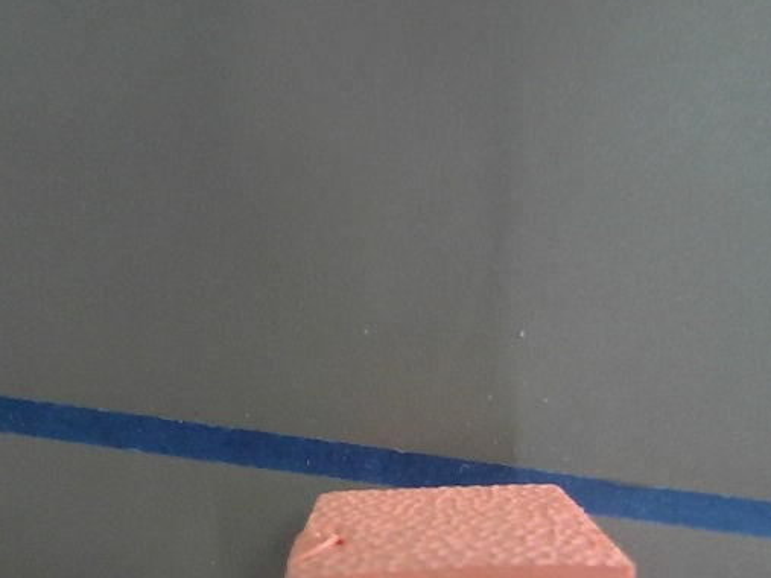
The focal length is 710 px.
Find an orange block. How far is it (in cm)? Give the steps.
Pixel: (453, 568)
Edges: (288, 568), (633, 568)
Span in the image = 633 − 288 = 345 px
Actual span ≈ 6.1 cm
Depth = focal length × actual span ÷ span in the image = 710 × 6.1 ÷ 345 = 12.6 cm
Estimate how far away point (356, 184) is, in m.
0.198
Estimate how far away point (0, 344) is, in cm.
19.6
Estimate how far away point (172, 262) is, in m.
0.197
